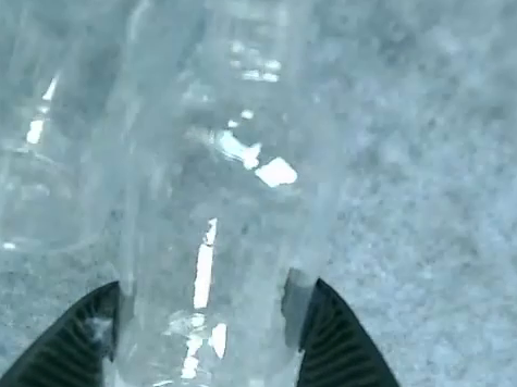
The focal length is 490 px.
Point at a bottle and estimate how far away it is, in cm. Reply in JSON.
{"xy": [234, 153], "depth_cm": 12.0}
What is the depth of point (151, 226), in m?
0.132
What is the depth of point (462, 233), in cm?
13.1
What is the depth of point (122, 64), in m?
0.121
